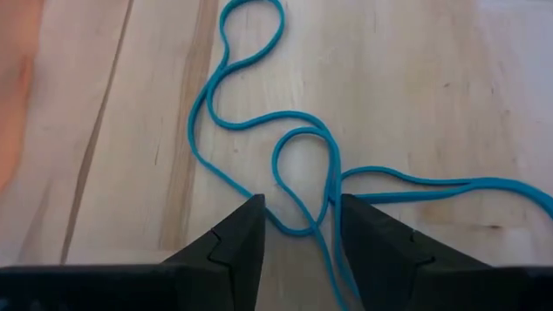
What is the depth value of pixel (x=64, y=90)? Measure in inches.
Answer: 5.5 inches
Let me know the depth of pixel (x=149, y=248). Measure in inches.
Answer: 4.5 inches
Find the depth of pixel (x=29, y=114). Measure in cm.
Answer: 13.8 centimeters
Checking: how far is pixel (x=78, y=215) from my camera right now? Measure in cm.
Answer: 12.2 centimeters
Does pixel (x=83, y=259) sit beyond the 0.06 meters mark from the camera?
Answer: Yep
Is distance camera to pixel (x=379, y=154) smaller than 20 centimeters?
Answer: Yep
